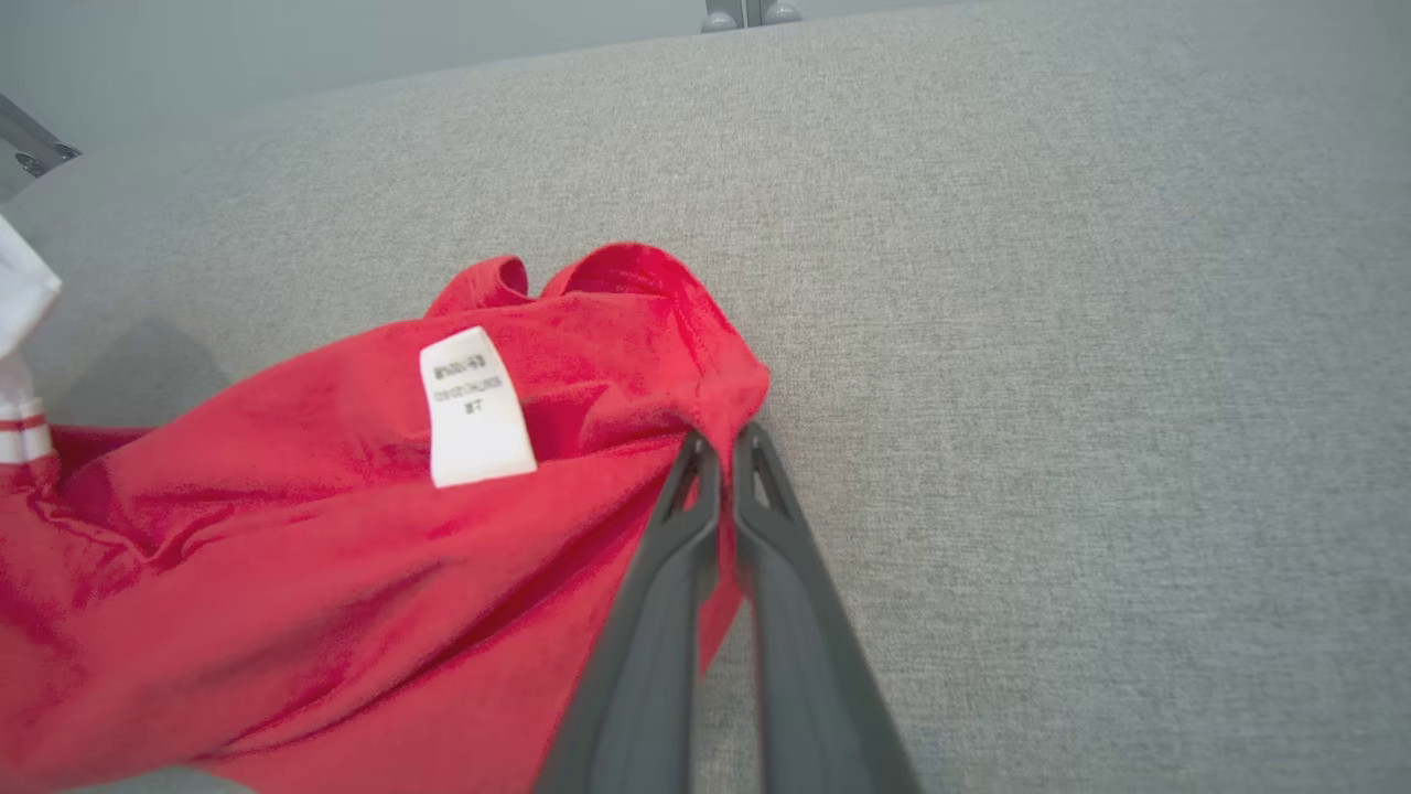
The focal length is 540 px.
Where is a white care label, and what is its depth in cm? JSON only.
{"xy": [474, 409], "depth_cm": 14.1}
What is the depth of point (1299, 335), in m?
0.169
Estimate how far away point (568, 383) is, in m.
0.153
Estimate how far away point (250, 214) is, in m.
0.289
